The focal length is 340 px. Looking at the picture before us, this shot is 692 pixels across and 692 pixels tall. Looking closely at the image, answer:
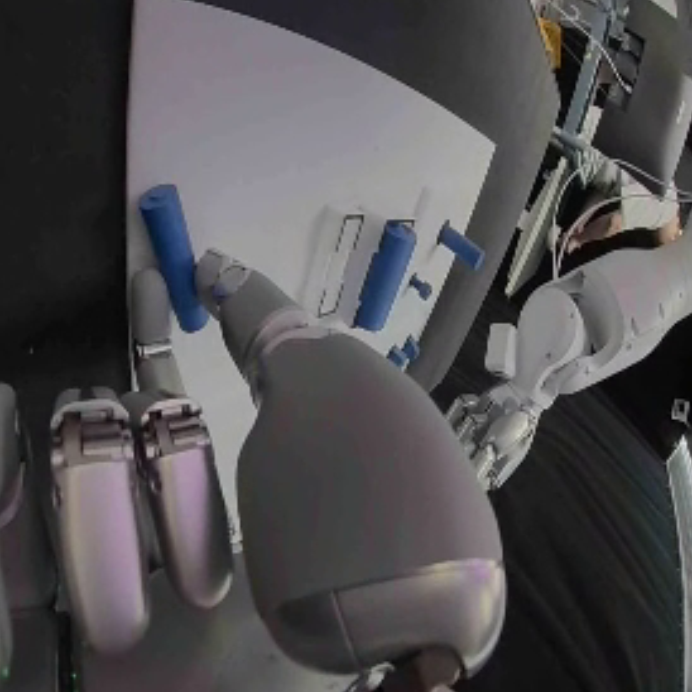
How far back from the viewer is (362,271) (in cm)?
22.5

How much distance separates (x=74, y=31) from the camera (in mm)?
60

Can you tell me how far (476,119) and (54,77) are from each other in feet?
1.088

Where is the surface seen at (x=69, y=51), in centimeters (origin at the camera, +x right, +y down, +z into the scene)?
(-7.4, -7.2, 6.1)

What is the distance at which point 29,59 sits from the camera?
0.172 feet

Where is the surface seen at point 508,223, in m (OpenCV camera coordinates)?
(0.321, -0.183, 0.623)

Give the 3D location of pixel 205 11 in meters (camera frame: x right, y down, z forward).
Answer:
(-0.040, -0.093, 0.087)

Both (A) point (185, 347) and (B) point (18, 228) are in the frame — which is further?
(A) point (185, 347)

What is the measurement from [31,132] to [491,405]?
50.4 centimetres

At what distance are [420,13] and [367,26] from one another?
0.053m

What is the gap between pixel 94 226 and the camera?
0.093 meters

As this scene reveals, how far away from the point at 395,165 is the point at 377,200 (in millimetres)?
23

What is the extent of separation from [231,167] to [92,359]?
0.089 meters

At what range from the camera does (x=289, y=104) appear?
0.134 metres

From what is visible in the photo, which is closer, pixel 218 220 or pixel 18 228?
pixel 18 228

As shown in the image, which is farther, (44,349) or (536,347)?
(536,347)

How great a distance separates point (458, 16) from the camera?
202 mm

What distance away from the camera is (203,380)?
17.3cm

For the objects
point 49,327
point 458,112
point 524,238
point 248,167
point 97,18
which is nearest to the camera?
point 97,18

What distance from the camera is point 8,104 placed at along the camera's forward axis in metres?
0.053

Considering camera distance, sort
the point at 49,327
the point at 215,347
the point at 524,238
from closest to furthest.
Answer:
the point at 49,327
the point at 215,347
the point at 524,238

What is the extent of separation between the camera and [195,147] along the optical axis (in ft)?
0.359

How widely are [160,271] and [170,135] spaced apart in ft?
0.138
